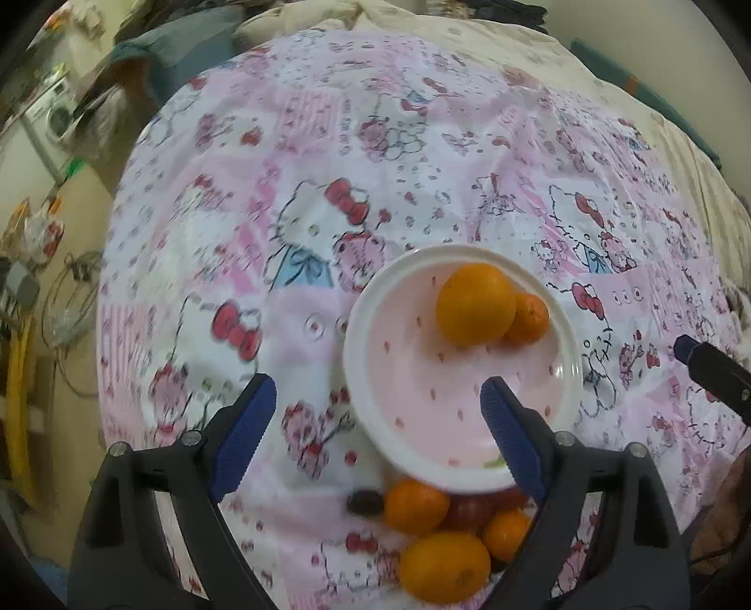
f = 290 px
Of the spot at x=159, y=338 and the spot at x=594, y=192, the spot at x=594, y=192 is higher.
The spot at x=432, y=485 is 2.4 cm above the table.
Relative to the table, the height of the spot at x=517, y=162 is 0.0 cm.
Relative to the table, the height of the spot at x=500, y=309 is 3.4 cm.
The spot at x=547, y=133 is 2.6 cm above the table.
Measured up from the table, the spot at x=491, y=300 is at 3.7 cm.
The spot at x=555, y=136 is 3.3 cm above the table.
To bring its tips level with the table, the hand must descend 6.8 cm.
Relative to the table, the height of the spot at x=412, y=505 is 2.6 cm.
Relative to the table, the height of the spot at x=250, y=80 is 3.4 cm.
